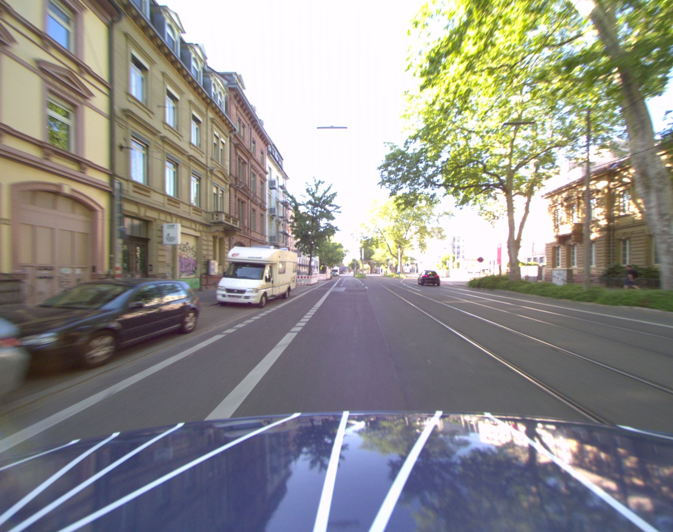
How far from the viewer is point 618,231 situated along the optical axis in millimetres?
22855

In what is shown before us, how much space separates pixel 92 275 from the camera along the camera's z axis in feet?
37.2

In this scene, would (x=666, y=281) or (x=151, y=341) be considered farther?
(x=666, y=281)

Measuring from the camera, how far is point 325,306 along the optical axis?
510 inches

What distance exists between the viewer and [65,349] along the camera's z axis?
13.8ft

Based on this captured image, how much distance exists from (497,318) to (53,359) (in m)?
10.4

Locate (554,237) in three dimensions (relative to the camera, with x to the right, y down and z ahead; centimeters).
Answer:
(2428, -320, 2976)

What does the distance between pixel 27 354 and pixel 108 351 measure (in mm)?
985

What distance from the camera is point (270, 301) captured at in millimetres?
12820

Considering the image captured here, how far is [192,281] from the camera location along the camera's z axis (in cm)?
1769

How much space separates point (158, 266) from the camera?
14569 mm

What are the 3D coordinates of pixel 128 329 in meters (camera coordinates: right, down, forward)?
(-3.91, 1.20, 5.32)

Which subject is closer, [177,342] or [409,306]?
[177,342]

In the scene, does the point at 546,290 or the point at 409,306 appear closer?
the point at 409,306

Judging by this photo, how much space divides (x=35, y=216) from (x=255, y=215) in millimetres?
20091

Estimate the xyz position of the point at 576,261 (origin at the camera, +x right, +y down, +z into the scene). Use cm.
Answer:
(2458, -42, 2715)

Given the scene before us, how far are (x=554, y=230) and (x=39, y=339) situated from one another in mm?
38998

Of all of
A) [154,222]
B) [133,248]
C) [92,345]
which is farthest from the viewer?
[154,222]

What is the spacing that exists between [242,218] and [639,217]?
33.1m

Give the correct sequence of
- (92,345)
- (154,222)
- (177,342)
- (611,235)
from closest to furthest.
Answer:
(92,345)
(177,342)
(154,222)
(611,235)

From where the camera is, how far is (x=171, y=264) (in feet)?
52.7

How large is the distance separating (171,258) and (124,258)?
3.05 metres

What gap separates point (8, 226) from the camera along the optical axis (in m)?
8.61
